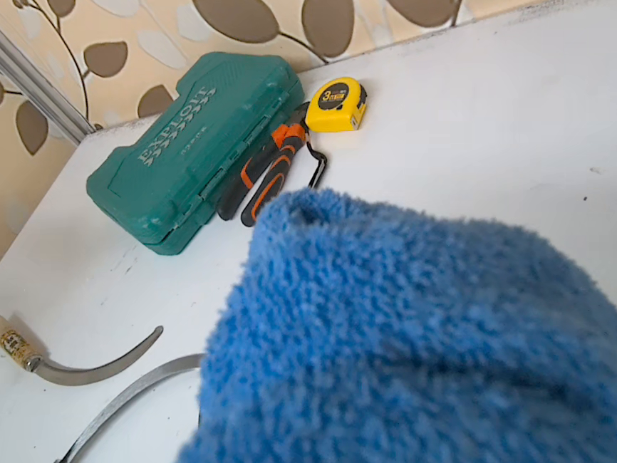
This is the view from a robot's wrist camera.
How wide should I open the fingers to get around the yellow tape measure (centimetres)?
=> about 6 centimeters
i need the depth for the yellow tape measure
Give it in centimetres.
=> about 48 centimeters
